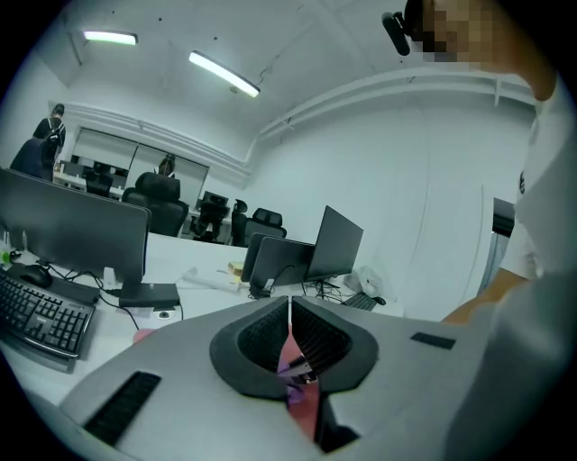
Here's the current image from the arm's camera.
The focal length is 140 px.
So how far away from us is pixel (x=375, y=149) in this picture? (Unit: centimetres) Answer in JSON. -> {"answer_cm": 125.2}
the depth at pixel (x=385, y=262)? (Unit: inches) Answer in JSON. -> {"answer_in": 40.7}
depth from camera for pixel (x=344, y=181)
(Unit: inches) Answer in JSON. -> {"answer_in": 58.4}
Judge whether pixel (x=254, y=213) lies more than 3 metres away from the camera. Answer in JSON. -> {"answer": false}
